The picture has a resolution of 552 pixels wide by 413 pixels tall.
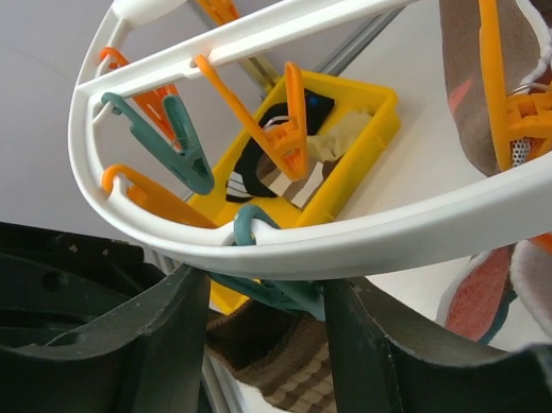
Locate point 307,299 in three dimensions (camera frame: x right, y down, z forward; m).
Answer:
(0.010, 0.029, 0.132)

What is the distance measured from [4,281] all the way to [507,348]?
41.0 cm

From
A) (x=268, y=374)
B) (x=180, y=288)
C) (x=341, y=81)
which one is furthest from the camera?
(x=341, y=81)

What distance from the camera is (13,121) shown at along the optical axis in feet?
2.041

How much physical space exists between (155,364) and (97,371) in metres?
0.024

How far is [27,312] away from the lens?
165 millimetres

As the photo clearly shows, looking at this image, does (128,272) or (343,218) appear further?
(343,218)

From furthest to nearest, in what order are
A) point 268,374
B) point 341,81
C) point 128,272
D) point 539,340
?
1. point 341,81
2. point 539,340
3. point 128,272
4. point 268,374

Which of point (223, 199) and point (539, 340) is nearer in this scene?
point (539, 340)

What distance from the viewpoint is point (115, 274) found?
0.213m

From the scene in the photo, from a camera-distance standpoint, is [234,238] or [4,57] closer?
[234,238]

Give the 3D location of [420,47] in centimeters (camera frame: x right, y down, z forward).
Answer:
(22.8, -25.2, 64.9)

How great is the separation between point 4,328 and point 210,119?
632 mm

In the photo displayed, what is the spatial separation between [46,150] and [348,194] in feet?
1.584

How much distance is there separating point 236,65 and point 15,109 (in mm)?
354

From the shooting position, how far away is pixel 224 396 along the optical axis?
1.828ft

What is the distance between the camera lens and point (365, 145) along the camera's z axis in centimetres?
55.3

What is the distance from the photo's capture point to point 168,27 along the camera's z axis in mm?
644

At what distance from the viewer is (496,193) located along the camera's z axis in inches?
3.29

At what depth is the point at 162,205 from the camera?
0.519 ft

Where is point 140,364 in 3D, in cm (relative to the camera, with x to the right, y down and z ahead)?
(-2.2, 2.6, 6.9)

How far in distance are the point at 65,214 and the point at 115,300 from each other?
0.638m

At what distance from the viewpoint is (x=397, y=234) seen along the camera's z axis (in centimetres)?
9.3
